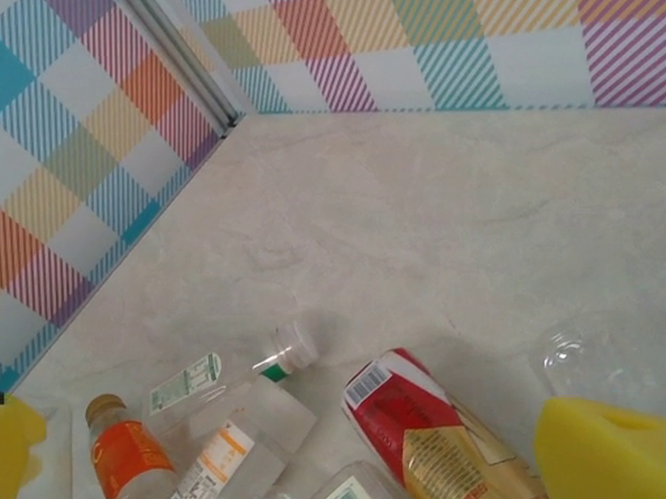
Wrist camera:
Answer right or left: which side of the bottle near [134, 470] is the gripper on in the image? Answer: right
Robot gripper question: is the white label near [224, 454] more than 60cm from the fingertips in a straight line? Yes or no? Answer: No.
